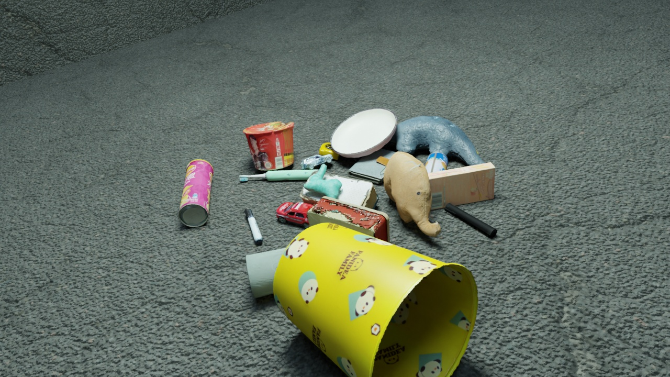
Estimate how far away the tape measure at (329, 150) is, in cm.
133.9
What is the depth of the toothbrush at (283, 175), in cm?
127.0
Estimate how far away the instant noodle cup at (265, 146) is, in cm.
130.1
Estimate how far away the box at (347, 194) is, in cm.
111.2
